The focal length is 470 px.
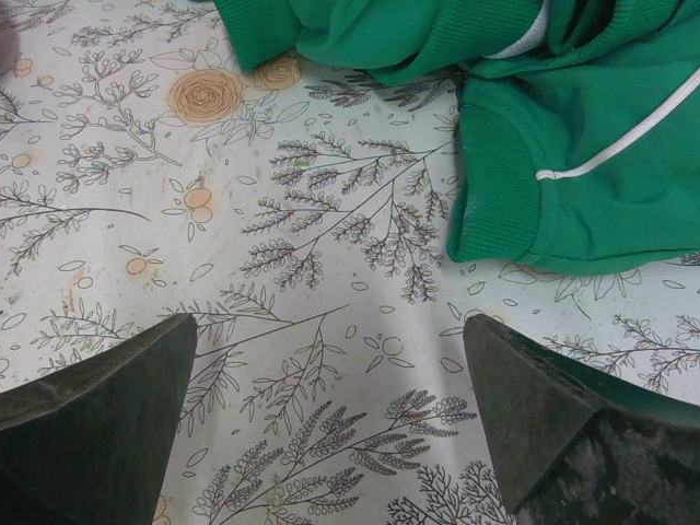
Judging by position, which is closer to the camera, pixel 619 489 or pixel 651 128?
pixel 619 489

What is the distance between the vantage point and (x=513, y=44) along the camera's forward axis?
215 millimetres

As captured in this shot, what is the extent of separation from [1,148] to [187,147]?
0.310 feet

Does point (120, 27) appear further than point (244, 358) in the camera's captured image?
Yes

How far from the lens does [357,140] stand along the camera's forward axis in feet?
0.79

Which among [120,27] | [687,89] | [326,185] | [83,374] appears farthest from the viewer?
[120,27]

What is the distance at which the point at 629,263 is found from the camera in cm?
18.8

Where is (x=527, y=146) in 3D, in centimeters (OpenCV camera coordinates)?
(7.4, -4.9, 20.1)

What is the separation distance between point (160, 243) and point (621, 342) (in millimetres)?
201

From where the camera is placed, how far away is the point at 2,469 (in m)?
0.06

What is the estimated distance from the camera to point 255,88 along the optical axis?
253 millimetres

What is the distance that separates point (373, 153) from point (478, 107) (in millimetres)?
53

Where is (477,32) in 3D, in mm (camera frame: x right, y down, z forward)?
(55, -99, 206)

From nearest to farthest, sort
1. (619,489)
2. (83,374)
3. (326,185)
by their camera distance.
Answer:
(619,489) → (83,374) → (326,185)

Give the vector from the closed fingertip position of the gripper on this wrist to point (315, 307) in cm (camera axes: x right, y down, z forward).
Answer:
(-0.8, -0.1, 4.9)

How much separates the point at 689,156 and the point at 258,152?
178mm

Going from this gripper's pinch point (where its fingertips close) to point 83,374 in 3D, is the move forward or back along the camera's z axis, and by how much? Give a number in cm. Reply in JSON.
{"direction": "back", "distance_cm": 5.7}

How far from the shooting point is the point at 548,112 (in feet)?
0.69

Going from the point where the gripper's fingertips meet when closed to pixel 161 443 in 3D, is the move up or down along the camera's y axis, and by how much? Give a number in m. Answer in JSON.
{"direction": "down", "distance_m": 0.027}

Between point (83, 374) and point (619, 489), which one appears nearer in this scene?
point (619, 489)

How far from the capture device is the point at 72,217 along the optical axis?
0.702 ft

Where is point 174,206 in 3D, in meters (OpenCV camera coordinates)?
(-0.082, -0.026, 0.218)

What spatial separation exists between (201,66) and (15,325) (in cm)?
16.3

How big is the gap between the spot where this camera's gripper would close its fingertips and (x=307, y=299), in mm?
52

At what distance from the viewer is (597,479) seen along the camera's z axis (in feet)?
0.25

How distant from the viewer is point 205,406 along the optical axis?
0.18 meters

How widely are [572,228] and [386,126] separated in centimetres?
10.7
